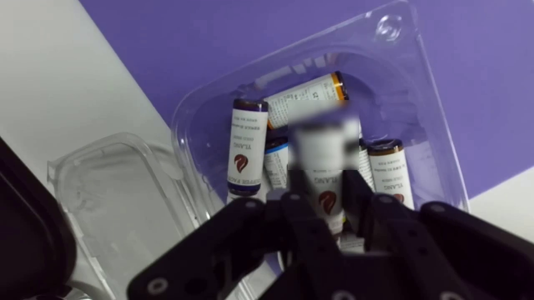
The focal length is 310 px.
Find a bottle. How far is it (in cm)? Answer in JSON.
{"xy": [249, 113], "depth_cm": 19.3}
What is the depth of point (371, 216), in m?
0.123
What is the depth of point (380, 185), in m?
0.218
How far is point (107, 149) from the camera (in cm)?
27.6
